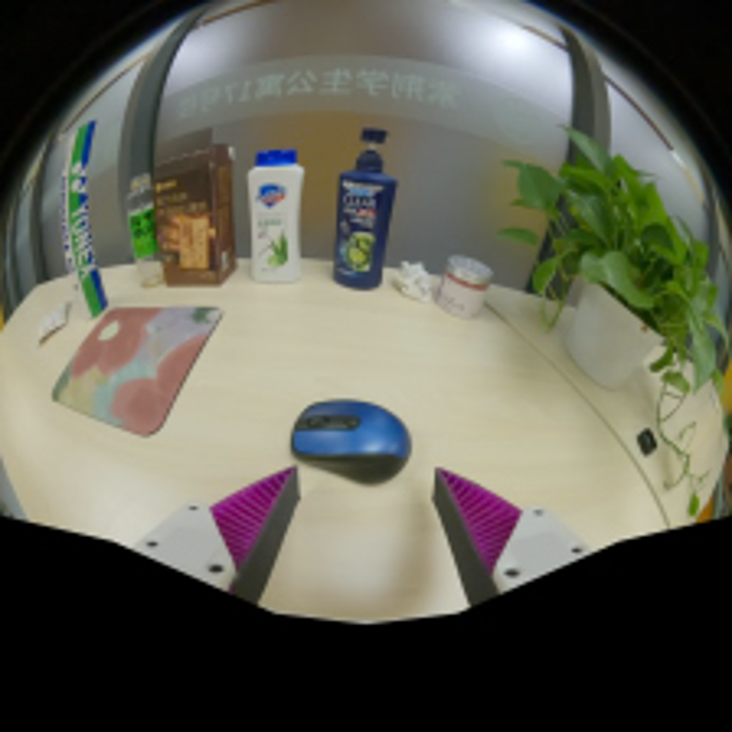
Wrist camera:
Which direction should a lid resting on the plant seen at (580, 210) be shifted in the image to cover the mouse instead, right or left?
Left.
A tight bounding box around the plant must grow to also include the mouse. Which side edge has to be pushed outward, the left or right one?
Left.
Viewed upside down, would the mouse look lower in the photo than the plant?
No.
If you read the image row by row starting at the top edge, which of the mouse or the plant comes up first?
The plant.
